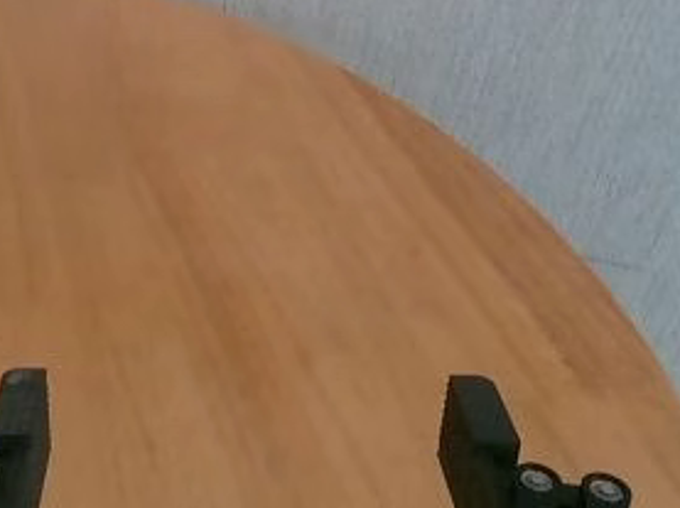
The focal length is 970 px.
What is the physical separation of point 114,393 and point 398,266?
0.118 meters

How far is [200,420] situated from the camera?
0.944 ft

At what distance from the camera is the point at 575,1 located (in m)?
0.482

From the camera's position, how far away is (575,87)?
20.14 inches

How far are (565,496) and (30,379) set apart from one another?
0.084m

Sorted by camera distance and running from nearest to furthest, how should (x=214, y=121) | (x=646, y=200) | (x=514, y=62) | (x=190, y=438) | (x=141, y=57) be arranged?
1. (x=190, y=438)
2. (x=214, y=121)
3. (x=141, y=57)
4. (x=514, y=62)
5. (x=646, y=200)

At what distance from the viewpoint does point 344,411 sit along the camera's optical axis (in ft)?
0.989

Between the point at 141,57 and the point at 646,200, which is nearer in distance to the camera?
the point at 141,57

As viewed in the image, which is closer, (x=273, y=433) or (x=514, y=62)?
(x=273, y=433)

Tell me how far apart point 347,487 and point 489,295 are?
10.2 centimetres

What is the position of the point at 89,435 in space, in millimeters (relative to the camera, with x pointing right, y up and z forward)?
(-71, -52, 275)

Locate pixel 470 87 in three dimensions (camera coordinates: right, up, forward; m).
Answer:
(0.067, 0.088, 0.517)

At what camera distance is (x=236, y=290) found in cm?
33.2

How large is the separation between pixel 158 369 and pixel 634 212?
1.109 ft

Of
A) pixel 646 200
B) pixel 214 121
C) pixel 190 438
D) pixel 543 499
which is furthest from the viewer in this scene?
pixel 646 200

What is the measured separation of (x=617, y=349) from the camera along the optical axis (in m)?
0.345

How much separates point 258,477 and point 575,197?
0.328 meters

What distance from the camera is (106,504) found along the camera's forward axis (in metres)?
0.260

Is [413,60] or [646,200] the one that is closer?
[413,60]

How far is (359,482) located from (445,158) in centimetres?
17.2

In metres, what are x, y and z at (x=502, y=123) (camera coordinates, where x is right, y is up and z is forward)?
(0.084, 0.070, 0.529)

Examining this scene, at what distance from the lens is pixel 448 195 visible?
1.298 feet

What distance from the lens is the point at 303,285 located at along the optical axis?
0.339 meters
